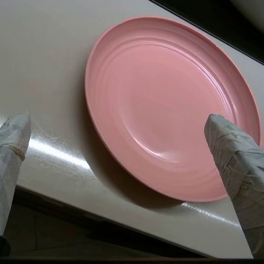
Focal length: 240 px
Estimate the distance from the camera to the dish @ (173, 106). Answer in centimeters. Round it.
27 cm.

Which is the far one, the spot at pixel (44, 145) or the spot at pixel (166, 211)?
The spot at pixel (166, 211).

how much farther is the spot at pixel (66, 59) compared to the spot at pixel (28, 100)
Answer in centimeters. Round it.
3 cm.

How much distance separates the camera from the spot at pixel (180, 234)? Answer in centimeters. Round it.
22 cm.

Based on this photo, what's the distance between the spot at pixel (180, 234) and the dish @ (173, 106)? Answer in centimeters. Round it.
13 cm.

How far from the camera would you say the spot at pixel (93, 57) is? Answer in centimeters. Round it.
21 cm.

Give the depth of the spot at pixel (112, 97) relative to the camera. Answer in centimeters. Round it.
23 cm.

